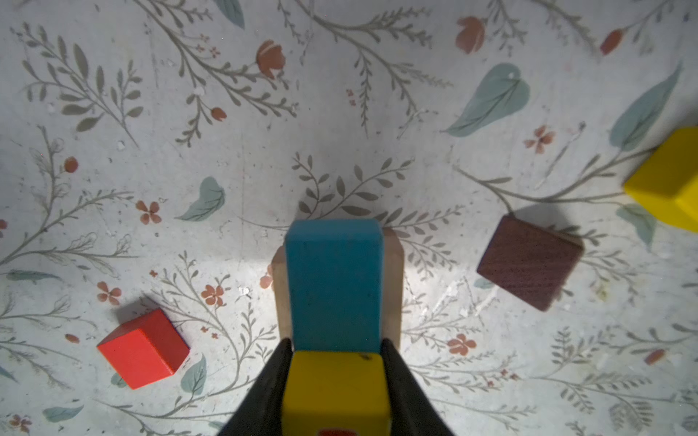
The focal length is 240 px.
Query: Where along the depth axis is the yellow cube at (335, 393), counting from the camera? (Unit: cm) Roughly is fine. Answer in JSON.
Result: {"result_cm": 7}
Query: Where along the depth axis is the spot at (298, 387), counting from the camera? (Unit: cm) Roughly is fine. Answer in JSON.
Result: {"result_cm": 7}
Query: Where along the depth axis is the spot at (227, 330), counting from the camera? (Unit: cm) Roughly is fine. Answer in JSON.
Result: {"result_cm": 14}
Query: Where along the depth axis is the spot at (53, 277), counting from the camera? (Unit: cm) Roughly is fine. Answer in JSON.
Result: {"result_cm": 13}
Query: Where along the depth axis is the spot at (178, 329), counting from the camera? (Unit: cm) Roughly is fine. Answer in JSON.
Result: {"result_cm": 14}
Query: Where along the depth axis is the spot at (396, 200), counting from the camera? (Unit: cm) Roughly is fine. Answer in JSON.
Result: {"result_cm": 11}
